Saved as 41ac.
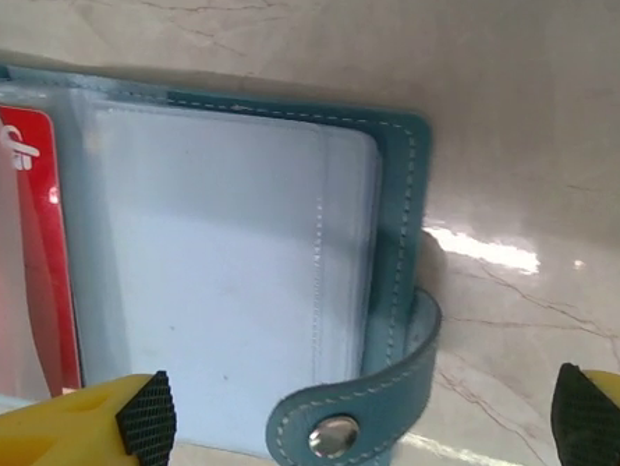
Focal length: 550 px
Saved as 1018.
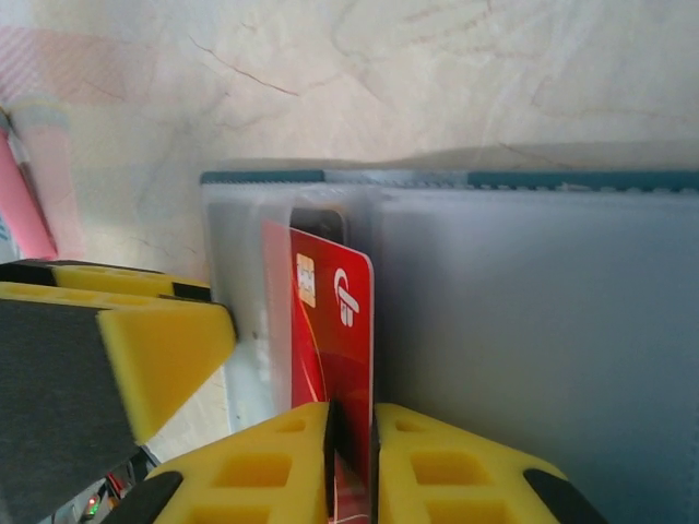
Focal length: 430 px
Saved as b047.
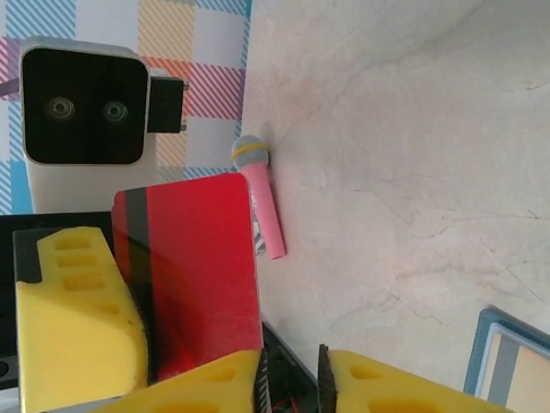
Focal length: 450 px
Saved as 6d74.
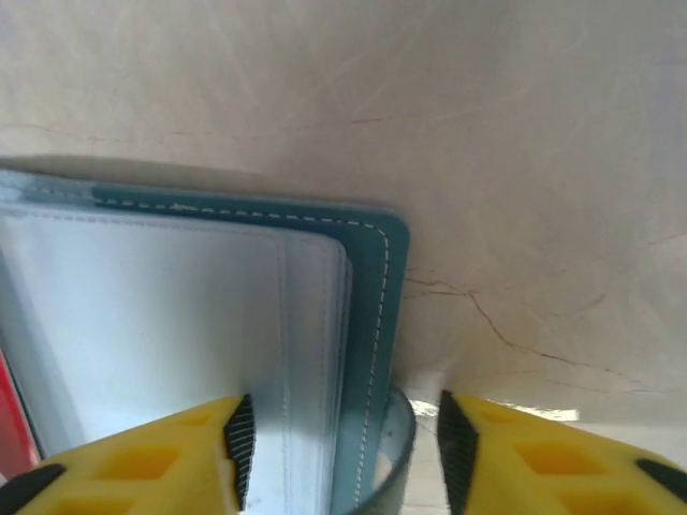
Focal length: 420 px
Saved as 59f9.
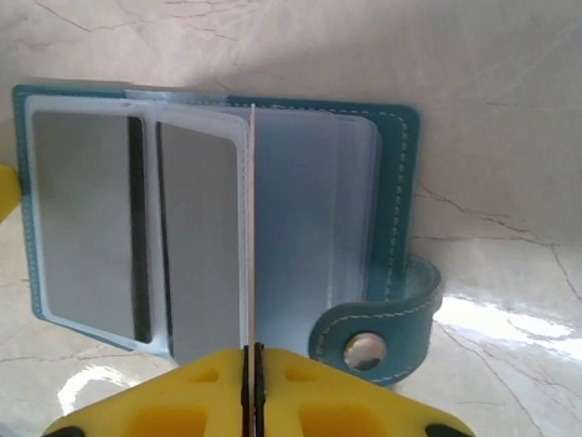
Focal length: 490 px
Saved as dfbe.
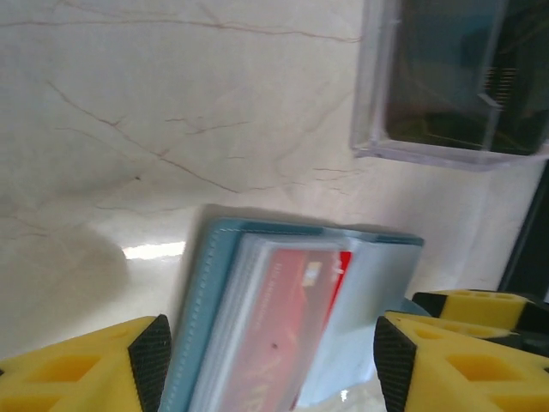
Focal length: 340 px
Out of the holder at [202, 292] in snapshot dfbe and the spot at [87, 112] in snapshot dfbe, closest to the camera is the spot at [87, 112] in snapshot dfbe.
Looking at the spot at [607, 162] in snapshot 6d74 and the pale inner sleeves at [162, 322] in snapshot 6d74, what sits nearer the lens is the spot at [607, 162] in snapshot 6d74.
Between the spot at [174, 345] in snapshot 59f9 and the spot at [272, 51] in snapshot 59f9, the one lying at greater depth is the spot at [174, 345] in snapshot 59f9.
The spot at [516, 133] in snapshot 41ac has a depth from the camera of 4.3in.
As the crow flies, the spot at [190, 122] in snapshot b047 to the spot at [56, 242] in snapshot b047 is 25.7in.
